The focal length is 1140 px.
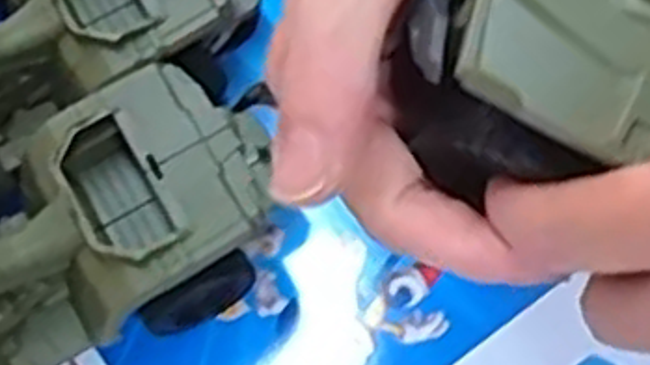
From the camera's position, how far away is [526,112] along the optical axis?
214 mm

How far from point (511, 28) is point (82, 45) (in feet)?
0.81

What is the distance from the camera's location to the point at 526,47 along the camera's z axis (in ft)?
0.71

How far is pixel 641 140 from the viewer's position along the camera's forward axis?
207mm

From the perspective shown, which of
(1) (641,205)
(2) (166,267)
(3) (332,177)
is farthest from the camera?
(2) (166,267)

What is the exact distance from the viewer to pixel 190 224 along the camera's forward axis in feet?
1.30

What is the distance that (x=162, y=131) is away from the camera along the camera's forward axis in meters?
0.41

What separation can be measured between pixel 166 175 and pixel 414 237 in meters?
0.17

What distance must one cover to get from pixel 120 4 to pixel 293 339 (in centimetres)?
16.5

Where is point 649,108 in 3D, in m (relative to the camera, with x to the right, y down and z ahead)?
(0.060, -0.014, 0.209)

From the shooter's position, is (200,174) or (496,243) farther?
(200,174)

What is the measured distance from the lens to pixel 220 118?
0.41 meters

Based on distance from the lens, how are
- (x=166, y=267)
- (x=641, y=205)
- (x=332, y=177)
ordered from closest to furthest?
1. (x=641, y=205)
2. (x=332, y=177)
3. (x=166, y=267)

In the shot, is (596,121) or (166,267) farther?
(166,267)

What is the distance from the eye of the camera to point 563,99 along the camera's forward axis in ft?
0.70

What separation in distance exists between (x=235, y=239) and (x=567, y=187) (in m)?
0.20

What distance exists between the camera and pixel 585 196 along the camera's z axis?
8.32 inches

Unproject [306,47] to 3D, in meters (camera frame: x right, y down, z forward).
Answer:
(-0.004, -0.028, 0.234)

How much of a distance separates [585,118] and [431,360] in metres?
0.25

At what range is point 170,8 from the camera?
0.43 meters

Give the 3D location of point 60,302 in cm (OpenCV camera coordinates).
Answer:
(-9.8, 4.4, 42.9)

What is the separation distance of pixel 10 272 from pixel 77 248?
0.94 inches
